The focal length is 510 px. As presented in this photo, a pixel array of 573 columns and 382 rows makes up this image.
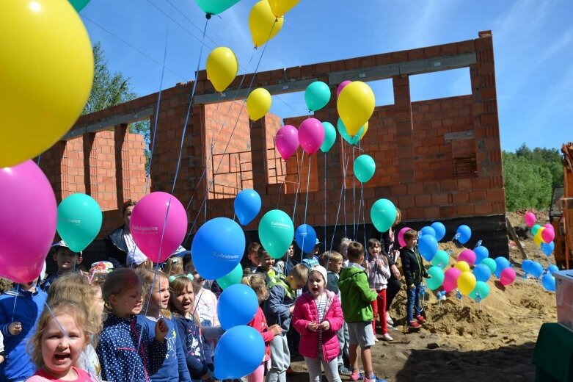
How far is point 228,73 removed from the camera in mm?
5367

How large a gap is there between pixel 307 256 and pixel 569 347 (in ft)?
22.0

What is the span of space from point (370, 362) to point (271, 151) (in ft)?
38.8

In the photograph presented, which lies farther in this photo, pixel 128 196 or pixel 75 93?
pixel 128 196

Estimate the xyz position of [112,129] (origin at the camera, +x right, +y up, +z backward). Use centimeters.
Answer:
(-794, 280, -2347)

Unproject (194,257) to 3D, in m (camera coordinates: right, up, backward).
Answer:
(-0.64, -0.46, -3.54)

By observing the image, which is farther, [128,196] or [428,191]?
[128,196]

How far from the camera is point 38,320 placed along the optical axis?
6.86 feet

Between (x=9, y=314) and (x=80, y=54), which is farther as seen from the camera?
(x=9, y=314)

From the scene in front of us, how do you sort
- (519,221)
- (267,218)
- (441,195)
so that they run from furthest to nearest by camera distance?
(519,221) → (441,195) → (267,218)

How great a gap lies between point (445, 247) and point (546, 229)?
7.00ft

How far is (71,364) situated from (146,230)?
1212 mm

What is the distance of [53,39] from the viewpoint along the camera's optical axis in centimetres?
129

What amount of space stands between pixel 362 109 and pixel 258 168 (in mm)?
6708

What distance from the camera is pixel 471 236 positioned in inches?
405

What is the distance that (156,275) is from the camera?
292 cm

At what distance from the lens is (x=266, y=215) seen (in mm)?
4898

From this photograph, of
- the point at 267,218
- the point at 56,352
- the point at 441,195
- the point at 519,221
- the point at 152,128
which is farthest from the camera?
the point at 519,221

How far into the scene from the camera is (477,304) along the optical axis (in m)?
8.26

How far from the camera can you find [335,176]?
11.5 metres

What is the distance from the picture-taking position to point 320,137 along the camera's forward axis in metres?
6.40

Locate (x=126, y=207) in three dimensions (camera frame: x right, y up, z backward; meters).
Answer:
(-1.40, -0.14, -4.51)

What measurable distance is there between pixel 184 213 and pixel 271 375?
6.13ft
